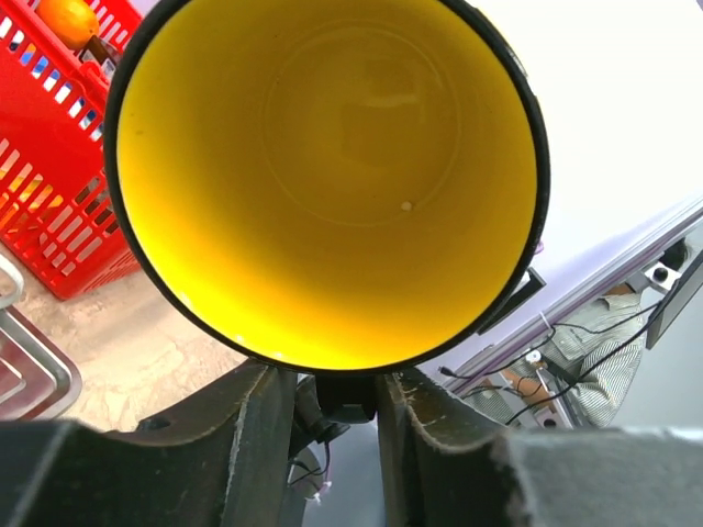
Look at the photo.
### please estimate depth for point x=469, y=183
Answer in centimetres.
12.2cm

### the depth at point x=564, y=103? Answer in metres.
0.724m

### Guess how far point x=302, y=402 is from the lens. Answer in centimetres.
59.4cm

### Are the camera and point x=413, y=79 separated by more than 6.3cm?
Yes

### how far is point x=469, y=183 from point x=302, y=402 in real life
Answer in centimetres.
52.9cm

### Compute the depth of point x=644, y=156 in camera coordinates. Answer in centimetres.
73.5cm

